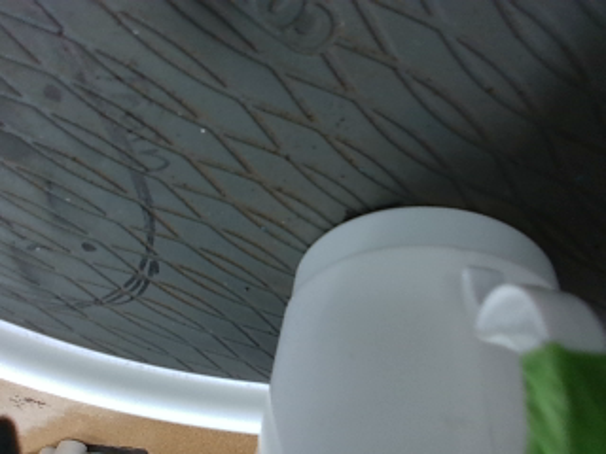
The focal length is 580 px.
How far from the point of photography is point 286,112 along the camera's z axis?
0.359ft

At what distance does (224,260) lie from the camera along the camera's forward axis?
14.5cm

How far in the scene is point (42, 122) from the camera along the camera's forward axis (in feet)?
0.383

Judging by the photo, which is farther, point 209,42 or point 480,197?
point 480,197

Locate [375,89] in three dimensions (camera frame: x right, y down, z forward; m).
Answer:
(0.011, -0.024, 0.103)

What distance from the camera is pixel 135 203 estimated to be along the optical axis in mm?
132

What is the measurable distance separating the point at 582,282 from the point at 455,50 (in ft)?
0.232

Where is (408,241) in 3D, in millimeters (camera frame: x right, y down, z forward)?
(19, 3, 118)

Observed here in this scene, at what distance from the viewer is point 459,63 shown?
0.322 ft

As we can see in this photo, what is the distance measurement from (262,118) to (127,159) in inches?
1.27

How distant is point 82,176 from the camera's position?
127 millimetres

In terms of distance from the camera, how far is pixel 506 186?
0.117m

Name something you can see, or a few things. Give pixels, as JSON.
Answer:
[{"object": "cup", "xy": [408, 341]}]

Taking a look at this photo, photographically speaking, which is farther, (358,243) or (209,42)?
(358,243)

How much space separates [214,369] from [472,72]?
0.416 feet

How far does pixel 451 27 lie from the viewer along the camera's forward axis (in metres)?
0.094

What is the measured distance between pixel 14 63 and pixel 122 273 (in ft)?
0.204

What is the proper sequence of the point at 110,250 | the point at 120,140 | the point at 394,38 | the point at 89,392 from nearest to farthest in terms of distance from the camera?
the point at 394,38
the point at 120,140
the point at 110,250
the point at 89,392
